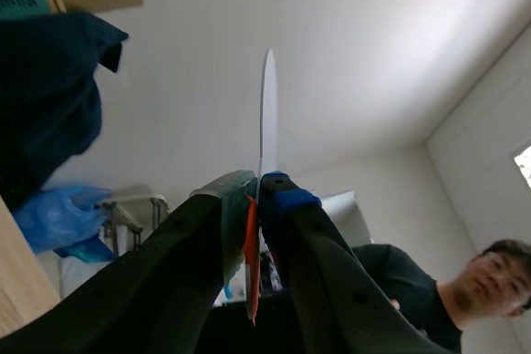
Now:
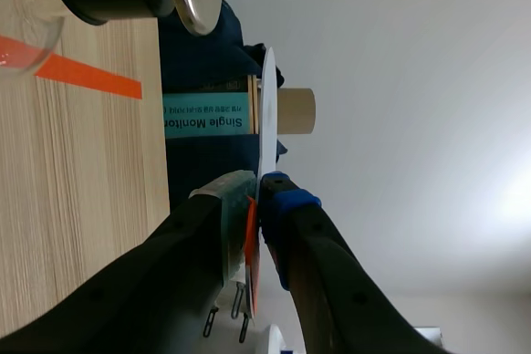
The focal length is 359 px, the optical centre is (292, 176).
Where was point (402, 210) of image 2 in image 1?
[296, 88]
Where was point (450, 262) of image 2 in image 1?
[351, 130]
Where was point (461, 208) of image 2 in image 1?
[352, 75]
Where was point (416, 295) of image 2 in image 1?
[327, 167]
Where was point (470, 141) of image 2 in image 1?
[348, 0]
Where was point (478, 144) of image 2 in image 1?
[356, 2]
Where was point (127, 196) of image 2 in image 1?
out of view
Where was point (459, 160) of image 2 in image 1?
[341, 23]
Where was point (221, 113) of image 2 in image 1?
out of view
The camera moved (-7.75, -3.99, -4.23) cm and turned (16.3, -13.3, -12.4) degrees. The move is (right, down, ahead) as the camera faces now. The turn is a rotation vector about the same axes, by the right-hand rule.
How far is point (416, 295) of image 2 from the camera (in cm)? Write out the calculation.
Same point in image 1: (327, 167)
Lens distortion: small
With the camera's turn undone = (327, 167) rotated by (-16.3, 13.3, 12.4) degrees = (407, 292)
Disparity in x = 407 - 416 = -9 px, too small to triangulate
Estimated depth: about 231.3 cm
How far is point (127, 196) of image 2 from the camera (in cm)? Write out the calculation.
Same point in image 1: out of view, so can't triangulate
Estimated depth: about 36.6 cm
